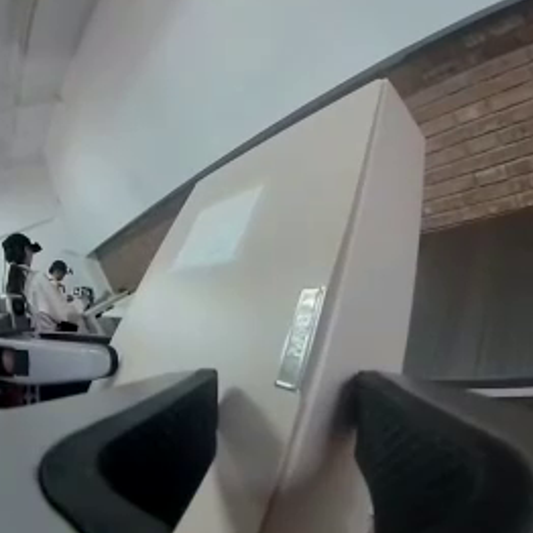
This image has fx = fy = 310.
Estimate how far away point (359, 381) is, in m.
0.093
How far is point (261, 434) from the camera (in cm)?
8.9
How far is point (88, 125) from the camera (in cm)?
255.1
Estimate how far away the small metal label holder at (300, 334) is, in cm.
10.5
